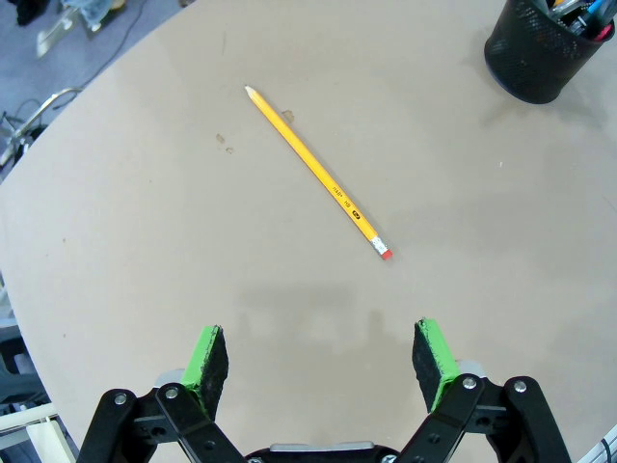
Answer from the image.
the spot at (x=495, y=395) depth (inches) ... 4
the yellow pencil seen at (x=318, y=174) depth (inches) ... 10
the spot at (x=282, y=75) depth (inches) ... 11
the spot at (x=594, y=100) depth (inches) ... 9
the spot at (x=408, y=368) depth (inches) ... 9
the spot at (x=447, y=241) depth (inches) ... 9
